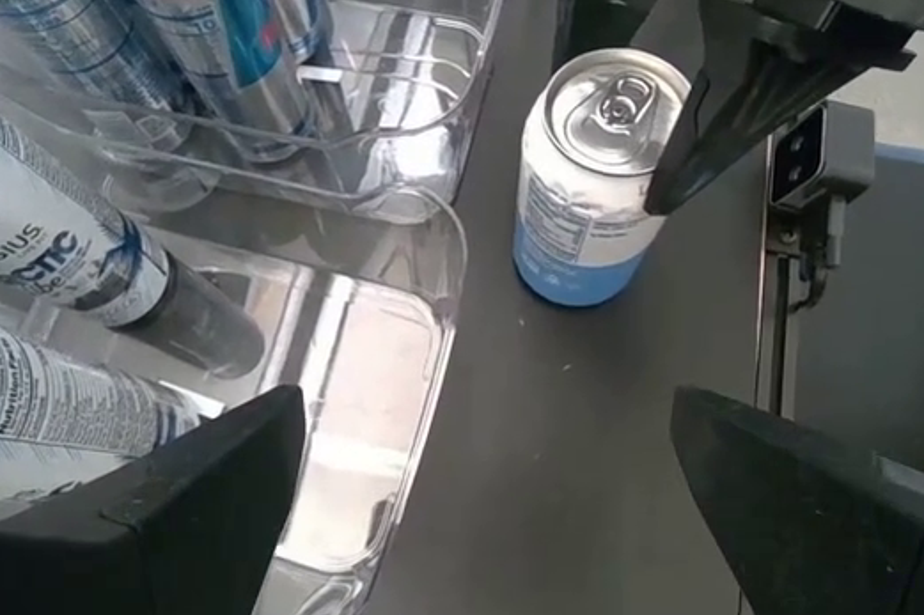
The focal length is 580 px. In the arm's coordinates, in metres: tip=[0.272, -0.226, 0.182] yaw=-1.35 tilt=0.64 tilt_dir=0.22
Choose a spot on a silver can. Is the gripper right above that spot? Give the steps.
Silver can: pixel (222, 34)
Where the gripper would land: (459, 466)
Offset right in the picture ≈ -0.104 m
Offset up in the picture ≈ 0.180 m
Picture right, in the arm's axes = (cos(yaw), sin(yaw)) = (cos(-1.35), sin(-1.35)) = (0.219, -0.976)
Picture up, in the arm's axes = (-sin(yaw), cos(yaw)) = (0.976, 0.219)
Move = offset right * picture right + offset up * picture up = -0.104 * (0.219, -0.976) + 0.180 * (0.976, 0.219) = (0.153, 0.141) m
Target = tip + move = (0.272, -0.226) + (0.153, 0.141) = (0.425, -0.085) m
Distance to move = sqrt(0.153^2 + 0.141^2) = 0.208 m
Lined up (within 0.02 m)? 0.208 >= 0.02, so no
